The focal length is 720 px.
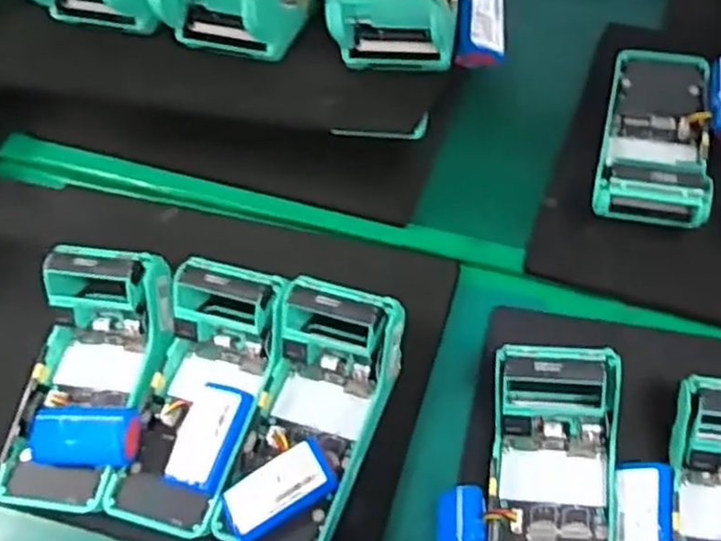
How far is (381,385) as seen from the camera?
1.571 ft

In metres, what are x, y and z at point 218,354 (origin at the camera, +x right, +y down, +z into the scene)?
(-0.096, 0.060, 0.530)

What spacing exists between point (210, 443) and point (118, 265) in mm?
139

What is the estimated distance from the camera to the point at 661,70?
54.4 centimetres

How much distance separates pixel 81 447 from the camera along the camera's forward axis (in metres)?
0.502

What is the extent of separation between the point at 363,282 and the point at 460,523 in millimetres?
197

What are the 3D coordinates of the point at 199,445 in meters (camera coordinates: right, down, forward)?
(-0.096, 0.110, 0.471)

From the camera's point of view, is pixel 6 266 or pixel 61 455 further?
pixel 6 266

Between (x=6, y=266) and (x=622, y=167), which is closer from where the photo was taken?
(x=622, y=167)

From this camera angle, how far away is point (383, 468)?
1.579 feet

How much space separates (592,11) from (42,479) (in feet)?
1.874

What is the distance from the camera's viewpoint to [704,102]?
0.517 m

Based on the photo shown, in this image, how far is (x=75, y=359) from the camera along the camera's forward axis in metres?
0.551

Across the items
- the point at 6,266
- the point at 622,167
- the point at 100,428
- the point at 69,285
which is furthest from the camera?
the point at 6,266

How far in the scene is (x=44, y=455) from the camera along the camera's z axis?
506mm

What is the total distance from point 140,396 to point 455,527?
0.764ft

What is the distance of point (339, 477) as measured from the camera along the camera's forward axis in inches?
18.24

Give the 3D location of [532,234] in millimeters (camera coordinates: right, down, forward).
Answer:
(129, -26, 519)

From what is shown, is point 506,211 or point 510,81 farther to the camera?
point 510,81

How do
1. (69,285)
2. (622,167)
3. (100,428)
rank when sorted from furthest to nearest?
(69,285) > (100,428) > (622,167)

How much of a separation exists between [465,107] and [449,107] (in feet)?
0.043

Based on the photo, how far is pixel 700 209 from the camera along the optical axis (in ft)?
1.446

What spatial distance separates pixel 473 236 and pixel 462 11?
171 mm
